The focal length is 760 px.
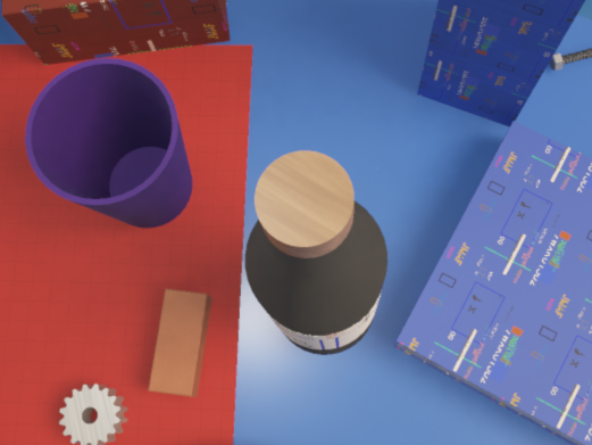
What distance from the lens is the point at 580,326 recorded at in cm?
41.0

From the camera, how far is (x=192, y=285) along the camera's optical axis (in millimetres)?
459

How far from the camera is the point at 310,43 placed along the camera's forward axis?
0.495 m

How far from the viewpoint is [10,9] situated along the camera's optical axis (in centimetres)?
43.7

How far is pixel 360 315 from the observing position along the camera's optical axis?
0.316m

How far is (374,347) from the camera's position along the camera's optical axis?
44.5 centimetres

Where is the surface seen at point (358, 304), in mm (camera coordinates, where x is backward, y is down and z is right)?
(-305, 33, 25)

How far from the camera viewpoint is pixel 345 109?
48.2 cm

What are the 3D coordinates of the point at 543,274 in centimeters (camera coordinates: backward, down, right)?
(-41.8, 2.9, 13.6)

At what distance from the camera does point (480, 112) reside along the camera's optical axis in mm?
469

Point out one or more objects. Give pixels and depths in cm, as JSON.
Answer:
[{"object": "cup", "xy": [110, 142], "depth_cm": 45.8}, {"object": "bottle", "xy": [315, 254], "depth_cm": 23.8}, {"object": "bolt", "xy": [578, 56], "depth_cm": 47.4}, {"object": "gear", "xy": [82, 415], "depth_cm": 43.1}]
